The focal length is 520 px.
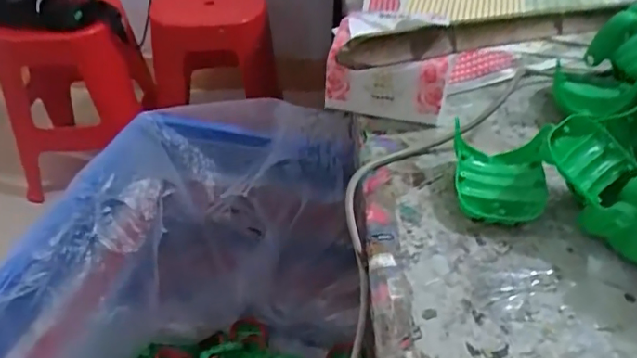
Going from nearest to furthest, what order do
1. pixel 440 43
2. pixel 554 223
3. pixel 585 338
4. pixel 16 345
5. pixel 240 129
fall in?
pixel 585 338 → pixel 554 223 → pixel 440 43 → pixel 16 345 → pixel 240 129

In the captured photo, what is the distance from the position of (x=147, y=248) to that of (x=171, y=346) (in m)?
0.243

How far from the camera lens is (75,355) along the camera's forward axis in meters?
0.944

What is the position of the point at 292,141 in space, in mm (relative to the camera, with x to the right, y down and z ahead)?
(-39, -58, 800)

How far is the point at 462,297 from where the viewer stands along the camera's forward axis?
40.3 cm

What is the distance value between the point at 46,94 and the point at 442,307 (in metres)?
1.593

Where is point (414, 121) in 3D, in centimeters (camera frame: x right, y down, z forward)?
(10.0, -5.9, 53.8)

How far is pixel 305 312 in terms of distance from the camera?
3.343 feet

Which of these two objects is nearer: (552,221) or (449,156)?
(552,221)

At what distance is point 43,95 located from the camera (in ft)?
5.407

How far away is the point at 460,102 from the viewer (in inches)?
22.31

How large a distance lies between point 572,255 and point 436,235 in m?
0.111

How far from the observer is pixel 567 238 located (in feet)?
1.451

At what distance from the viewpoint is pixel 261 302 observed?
1026mm

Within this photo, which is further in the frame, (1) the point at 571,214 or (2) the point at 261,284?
(2) the point at 261,284

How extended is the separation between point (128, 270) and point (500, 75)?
2.053 ft

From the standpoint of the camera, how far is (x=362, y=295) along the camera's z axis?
17.61 inches

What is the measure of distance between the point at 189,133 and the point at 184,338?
39.3cm

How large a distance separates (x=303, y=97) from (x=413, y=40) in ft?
2.593

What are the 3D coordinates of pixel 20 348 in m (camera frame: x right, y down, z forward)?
(-0.425, 0.242, 0.741)

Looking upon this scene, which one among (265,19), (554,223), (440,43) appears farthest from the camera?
(265,19)

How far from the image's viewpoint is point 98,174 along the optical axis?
34.12 inches

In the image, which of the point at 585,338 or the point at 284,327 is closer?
the point at 585,338
